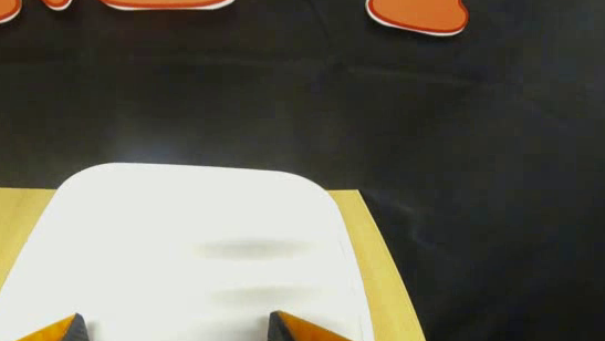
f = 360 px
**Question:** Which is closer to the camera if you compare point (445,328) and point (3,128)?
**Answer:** point (3,128)

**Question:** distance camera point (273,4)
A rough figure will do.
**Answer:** 323 mm

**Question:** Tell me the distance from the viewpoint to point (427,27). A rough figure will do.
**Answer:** 378 mm

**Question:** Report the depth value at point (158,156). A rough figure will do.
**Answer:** 469 mm

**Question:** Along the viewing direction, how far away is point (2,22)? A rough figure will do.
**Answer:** 241 mm

